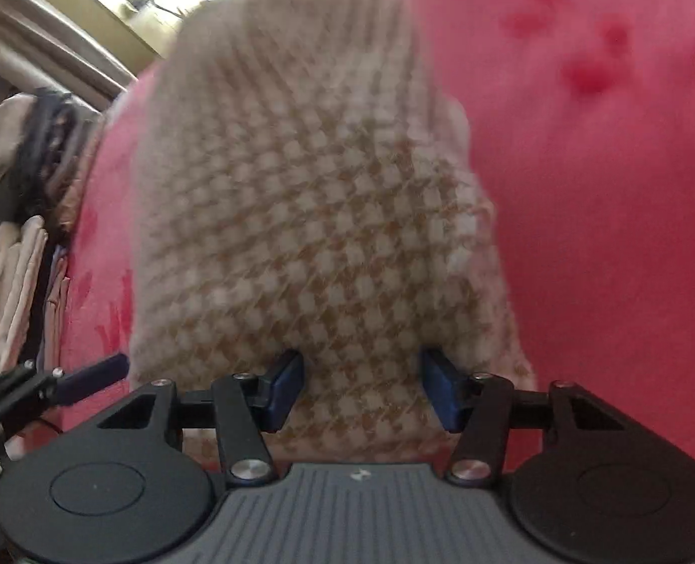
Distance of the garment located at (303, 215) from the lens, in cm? 12.4
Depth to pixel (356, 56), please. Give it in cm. 13.3
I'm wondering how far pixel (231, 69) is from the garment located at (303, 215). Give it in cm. 7.7
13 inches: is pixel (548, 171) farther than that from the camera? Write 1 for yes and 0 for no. 0
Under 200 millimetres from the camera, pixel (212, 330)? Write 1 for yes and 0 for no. 1
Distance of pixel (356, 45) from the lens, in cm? 13.4
